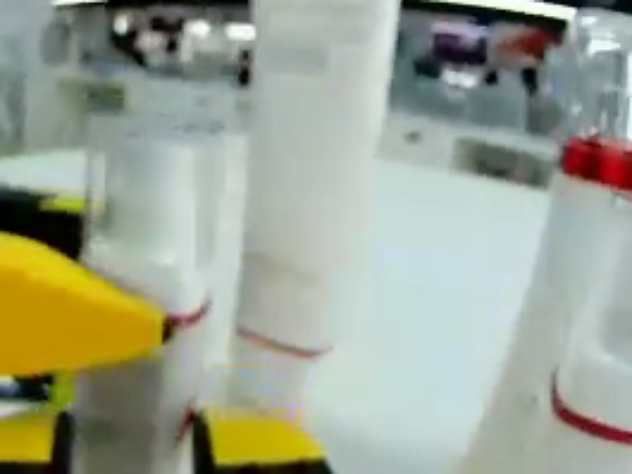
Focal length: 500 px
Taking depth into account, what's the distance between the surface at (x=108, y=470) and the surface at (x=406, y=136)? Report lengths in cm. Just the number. 232.0
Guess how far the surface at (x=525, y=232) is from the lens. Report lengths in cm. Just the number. 60.6
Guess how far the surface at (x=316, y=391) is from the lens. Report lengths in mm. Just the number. 240
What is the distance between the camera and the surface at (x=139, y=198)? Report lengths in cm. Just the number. 9.9
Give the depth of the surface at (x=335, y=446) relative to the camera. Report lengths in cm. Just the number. 20.4
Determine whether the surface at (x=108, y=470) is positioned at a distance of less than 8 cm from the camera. No
